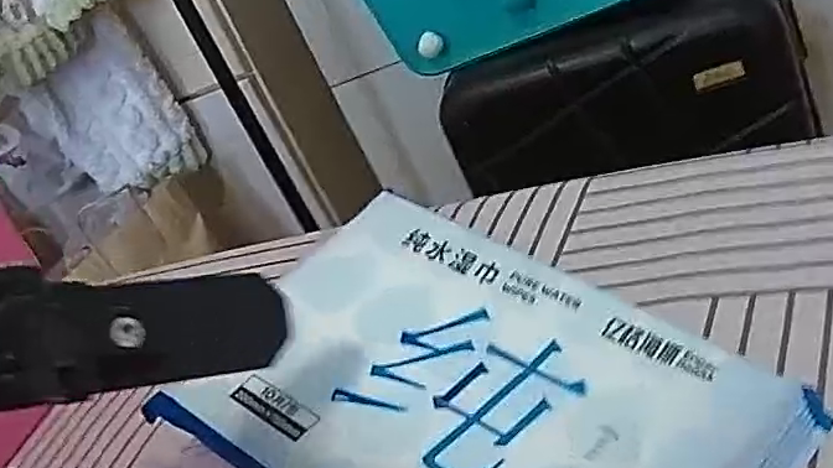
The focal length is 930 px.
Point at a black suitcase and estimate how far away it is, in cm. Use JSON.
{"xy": [699, 68], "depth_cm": 81.0}
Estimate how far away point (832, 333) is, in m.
0.21
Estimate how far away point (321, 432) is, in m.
0.18
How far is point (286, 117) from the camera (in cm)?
130.9
